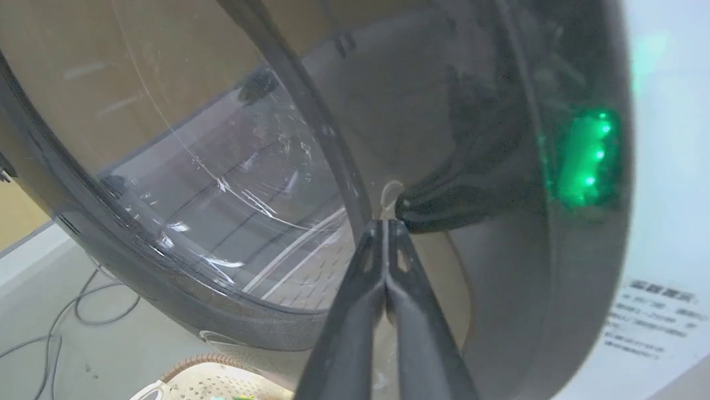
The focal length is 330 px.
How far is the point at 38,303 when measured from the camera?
761mm

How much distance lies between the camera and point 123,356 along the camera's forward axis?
637 mm

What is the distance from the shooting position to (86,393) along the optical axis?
1.929ft

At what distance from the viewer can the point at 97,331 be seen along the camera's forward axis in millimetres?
686

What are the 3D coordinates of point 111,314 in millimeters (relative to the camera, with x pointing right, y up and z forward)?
(-522, -246, 714)

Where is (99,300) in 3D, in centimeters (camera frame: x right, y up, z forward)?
(-57.2, -22.5, 74.9)

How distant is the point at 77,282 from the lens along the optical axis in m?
0.798

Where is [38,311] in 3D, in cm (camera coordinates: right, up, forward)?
(-71.0, -25.0, 74.3)

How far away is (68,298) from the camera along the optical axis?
76.1 centimetres

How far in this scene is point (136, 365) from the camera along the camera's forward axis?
61.8 centimetres

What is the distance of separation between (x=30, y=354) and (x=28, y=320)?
0.333ft

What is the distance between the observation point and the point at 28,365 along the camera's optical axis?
2.100 feet

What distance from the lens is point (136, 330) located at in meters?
0.681
